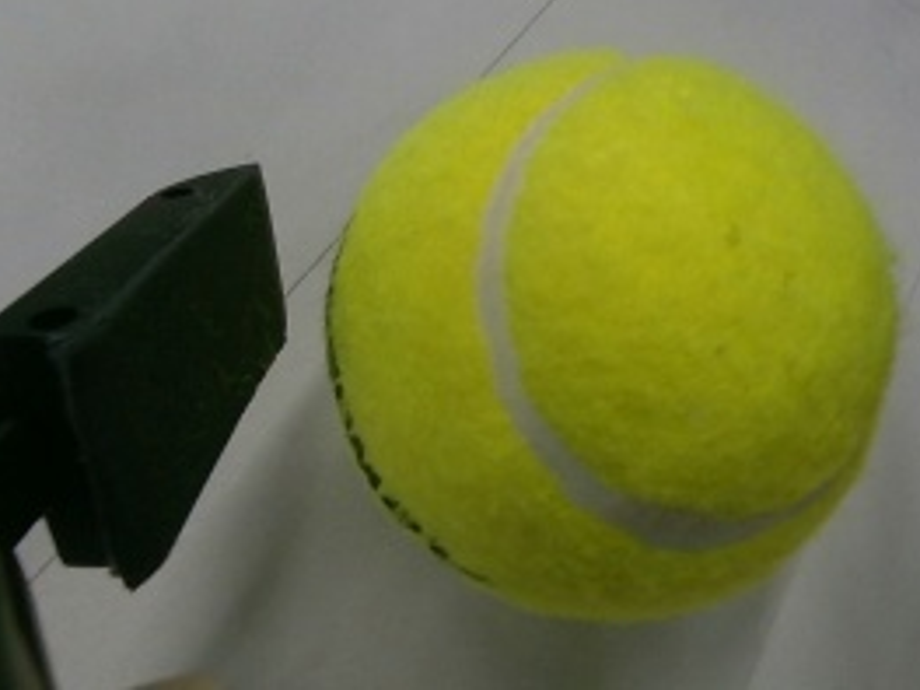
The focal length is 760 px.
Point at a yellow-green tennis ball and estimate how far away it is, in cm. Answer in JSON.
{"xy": [610, 313], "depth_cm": 6.3}
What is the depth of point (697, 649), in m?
0.111
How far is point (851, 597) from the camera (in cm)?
11.8
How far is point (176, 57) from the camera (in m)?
0.138
